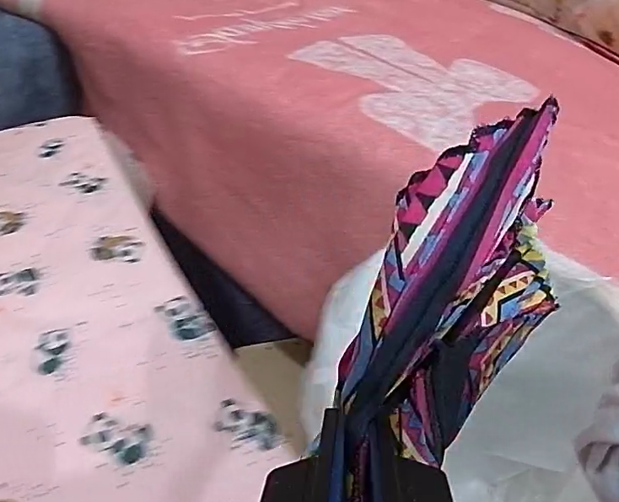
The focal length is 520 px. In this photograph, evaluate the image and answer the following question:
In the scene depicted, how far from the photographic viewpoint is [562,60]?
0.70m

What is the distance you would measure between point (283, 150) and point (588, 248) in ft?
0.91

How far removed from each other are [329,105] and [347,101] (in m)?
0.02

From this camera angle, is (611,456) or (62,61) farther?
(62,61)

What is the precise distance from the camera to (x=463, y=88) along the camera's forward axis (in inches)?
21.25

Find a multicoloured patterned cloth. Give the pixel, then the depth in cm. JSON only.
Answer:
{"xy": [457, 279], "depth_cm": 11.4}

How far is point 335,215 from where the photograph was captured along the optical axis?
0.46 m

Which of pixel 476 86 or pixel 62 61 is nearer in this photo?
pixel 476 86

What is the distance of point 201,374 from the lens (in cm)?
28.3

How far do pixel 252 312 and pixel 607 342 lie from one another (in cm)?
39.4

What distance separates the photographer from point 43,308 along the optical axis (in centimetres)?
29.7

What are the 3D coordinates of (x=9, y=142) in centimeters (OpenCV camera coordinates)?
(-28.4, -10.5, 42.5)

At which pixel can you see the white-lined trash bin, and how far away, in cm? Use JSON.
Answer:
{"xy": [530, 413], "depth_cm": 41.6}

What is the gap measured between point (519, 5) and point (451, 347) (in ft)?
3.26

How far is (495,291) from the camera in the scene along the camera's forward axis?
0.414 ft

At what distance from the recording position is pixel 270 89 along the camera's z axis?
1.529 ft

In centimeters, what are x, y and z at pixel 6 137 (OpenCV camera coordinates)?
(-29.3, -11.3, 43.2)

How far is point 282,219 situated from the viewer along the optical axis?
0.50 m

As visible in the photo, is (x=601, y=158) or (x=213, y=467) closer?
(x=213, y=467)

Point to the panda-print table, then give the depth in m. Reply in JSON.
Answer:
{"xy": [58, 348], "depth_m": 0.279}
